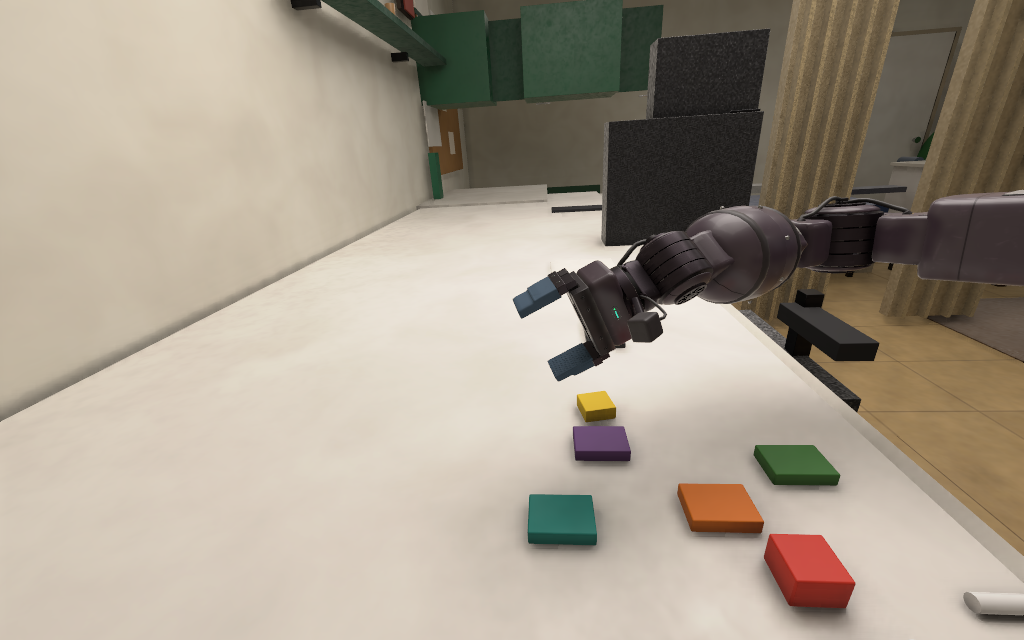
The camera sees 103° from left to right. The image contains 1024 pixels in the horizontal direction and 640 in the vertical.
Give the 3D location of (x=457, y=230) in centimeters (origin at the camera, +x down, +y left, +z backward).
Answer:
(-49.3, 30.0, -225.4)

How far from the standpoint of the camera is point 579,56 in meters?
3.23

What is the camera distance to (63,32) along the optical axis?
0.89 metres

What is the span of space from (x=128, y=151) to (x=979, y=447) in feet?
10.19

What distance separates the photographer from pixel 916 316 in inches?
112.45

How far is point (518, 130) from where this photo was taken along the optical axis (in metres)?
5.20

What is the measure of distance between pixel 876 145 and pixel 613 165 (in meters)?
5.39

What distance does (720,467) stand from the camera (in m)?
0.54

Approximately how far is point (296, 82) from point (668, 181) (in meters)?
1.58

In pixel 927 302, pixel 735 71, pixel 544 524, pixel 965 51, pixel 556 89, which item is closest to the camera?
pixel 544 524

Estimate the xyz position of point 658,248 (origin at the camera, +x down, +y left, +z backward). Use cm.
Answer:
(-8.1, -16.6, -46.5)

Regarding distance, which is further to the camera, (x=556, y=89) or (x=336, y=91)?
(x=556, y=89)

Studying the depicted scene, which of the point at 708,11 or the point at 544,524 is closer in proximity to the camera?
the point at 544,524

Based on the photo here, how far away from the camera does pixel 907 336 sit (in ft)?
8.52

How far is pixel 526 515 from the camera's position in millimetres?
488

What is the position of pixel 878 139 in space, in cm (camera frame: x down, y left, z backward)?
(-215.0, -436.6, -487.9)

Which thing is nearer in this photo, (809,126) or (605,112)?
(809,126)

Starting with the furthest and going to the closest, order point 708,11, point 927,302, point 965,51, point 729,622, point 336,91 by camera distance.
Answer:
1. point 708,11
2. point 927,302
3. point 965,51
4. point 336,91
5. point 729,622

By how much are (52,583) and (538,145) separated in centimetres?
549.3

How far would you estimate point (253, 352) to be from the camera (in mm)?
954

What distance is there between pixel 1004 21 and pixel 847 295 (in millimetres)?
1799

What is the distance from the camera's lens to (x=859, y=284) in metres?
3.49

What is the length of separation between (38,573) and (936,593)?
92.4 cm
